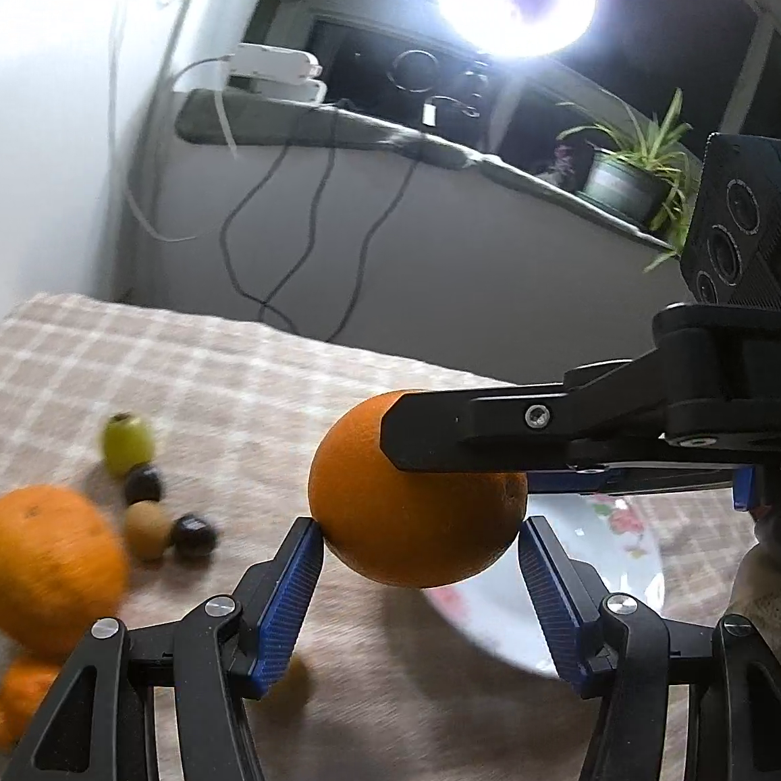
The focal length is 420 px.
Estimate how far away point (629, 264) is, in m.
0.630
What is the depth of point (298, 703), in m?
0.136
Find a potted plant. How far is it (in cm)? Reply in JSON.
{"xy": [637, 179], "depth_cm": 56.8}
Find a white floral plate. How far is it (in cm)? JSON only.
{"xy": [599, 530], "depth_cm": 25.9}
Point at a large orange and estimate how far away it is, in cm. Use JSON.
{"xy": [401, 527], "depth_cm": 10.3}
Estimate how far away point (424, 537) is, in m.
0.103
